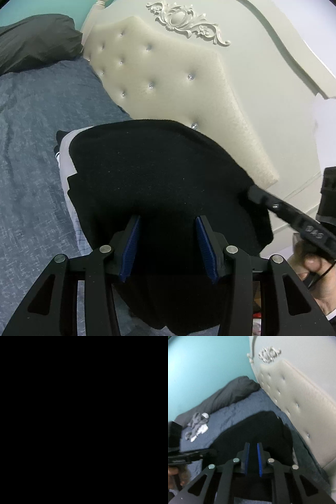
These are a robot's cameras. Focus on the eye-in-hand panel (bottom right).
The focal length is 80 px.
Prompt: Along the viewing direction, how far away is the grey pillow at pixel (230, 396)? Reply in plain English.
Response: Roughly 97.2 centimeters.

Prompt: Along the viewing direction, how far away is the teal wall at pixel (202, 364)? Reply in plain English.
Response: Roughly 86.8 centimeters.

Prompt: Along the viewing direction, how far away is the spot at (203, 397)? Reply in plain English.
Response: Roughly 120.0 centimeters.

Prompt: Along the viewing direction, how far away is the spot at (207, 455)? Reply in plain English.
Response: Roughly 15.8 centimeters.

Prompt: Along the viewing direction, how far away is the spot at (253, 363)? Reply in plain English.
Response: Roughly 98.4 centimeters.

Prompt: Along the viewing direction, how far away is the spot at (302, 464)? Reply in plain English.
Response: Roughly 22.9 centimeters.

